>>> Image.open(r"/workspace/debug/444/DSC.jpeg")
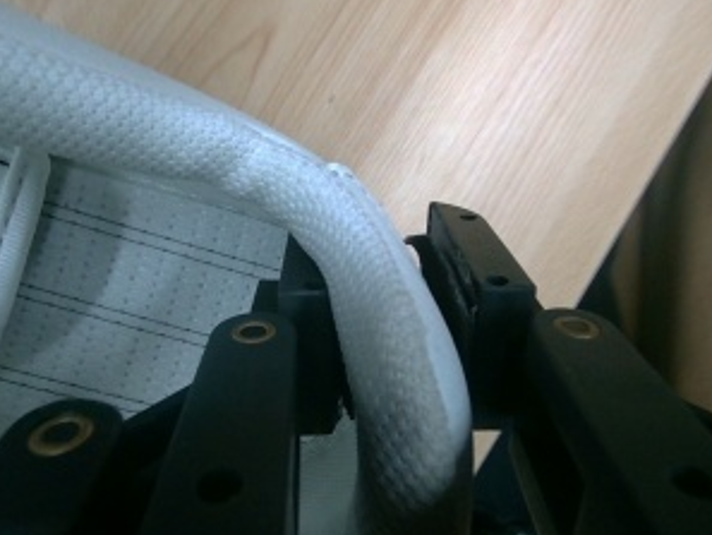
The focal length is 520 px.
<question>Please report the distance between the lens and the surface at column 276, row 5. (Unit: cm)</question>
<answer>Roughly 14.1 centimetres</answer>
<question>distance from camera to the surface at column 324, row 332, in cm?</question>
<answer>Roughly 8.4 centimetres</answer>
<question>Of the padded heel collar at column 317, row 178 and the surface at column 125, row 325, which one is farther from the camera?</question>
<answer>The surface at column 125, row 325</answer>
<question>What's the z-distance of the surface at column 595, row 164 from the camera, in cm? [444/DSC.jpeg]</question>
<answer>Roughly 16.6 centimetres</answer>
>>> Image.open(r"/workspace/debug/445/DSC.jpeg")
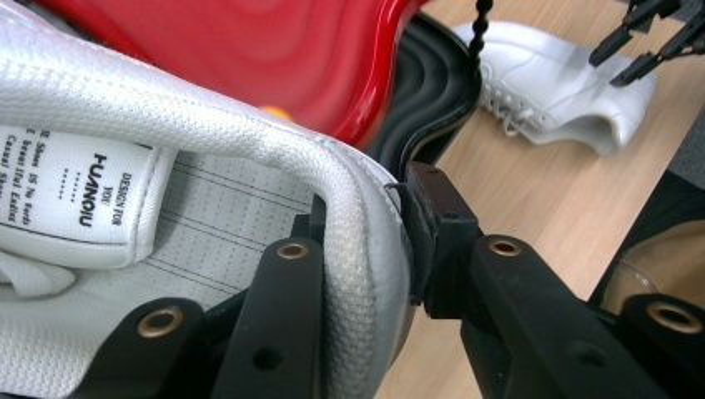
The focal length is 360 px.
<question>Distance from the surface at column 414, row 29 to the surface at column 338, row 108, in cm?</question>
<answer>Roughly 27.3 centimetres</answer>
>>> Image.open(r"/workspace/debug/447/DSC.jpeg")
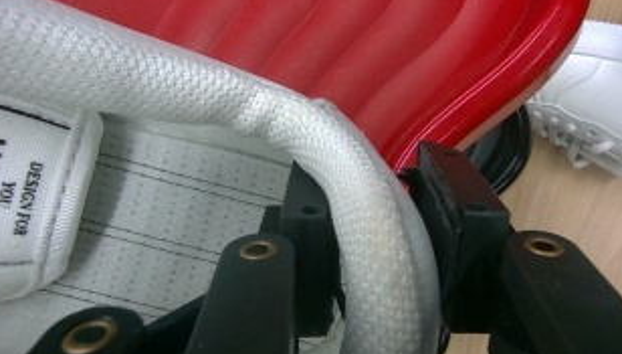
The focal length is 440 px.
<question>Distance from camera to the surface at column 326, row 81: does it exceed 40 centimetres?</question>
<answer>Nope</answer>
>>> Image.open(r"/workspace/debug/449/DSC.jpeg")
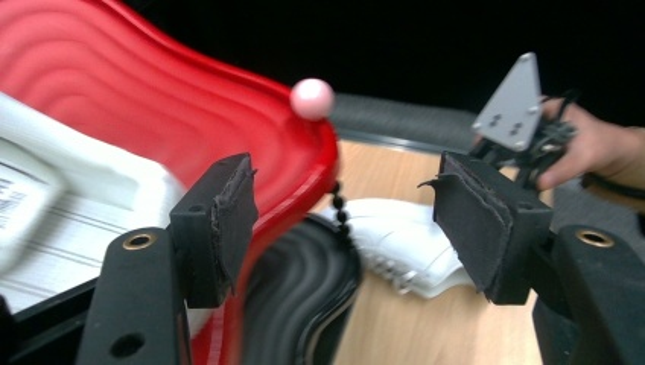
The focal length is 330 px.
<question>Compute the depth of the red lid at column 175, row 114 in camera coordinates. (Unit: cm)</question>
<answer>Roughly 26.4 centimetres</answer>
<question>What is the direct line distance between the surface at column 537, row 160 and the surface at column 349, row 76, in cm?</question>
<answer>Roughly 88.8 centimetres</answer>
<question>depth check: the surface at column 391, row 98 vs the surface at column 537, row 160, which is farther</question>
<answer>The surface at column 391, row 98</answer>
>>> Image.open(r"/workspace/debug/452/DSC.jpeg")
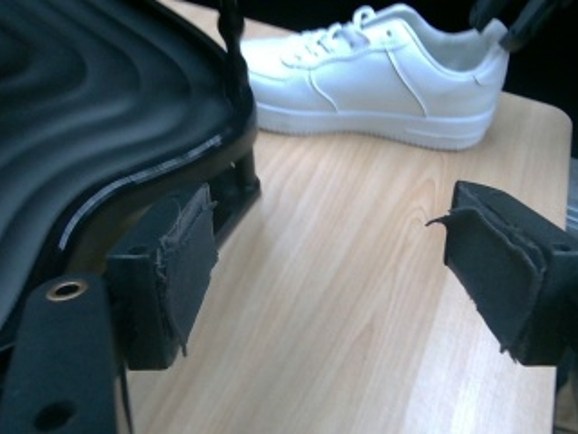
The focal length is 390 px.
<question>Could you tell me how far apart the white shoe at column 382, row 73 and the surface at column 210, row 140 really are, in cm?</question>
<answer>Roughly 18.0 centimetres</answer>
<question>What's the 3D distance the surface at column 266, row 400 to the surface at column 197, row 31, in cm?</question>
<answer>Roughly 24.0 centimetres</answer>
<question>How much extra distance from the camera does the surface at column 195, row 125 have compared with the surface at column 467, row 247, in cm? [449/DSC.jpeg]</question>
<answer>Roughly 16.9 centimetres</answer>
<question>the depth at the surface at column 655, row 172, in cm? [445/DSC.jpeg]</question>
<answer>Roughly 45.9 centimetres</answer>
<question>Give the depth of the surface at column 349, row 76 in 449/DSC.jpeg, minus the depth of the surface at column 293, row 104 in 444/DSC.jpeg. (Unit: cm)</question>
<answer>99.5 centimetres</answer>
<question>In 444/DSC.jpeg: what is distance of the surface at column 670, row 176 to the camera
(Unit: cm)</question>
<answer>Roughly 21.6 centimetres</answer>
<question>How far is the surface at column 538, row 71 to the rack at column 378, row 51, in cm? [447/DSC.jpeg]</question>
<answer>Roughly 5.9 centimetres</answer>
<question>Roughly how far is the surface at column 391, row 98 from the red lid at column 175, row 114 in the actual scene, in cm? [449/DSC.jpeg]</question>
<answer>Roughly 95.9 centimetres</answer>
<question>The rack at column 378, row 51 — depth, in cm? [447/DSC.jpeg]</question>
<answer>Roughly 16.7 centimetres</answer>
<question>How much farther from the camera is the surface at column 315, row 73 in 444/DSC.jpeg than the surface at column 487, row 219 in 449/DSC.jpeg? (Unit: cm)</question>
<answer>6.2 centimetres</answer>
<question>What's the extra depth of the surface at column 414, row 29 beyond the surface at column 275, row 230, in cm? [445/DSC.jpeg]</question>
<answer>Roughly 28.1 centimetres</answer>
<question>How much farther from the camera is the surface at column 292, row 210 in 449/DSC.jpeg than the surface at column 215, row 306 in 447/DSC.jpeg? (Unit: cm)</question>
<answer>16.2 centimetres</answer>
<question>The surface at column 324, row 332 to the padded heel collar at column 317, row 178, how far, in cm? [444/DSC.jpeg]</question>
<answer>Roughly 2.8 centimetres</answer>
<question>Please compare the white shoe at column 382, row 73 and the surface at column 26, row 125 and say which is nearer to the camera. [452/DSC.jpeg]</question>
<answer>The surface at column 26, row 125</answer>
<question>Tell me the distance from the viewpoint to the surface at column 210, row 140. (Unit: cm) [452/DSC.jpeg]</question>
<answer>Roughly 22.3 centimetres</answer>
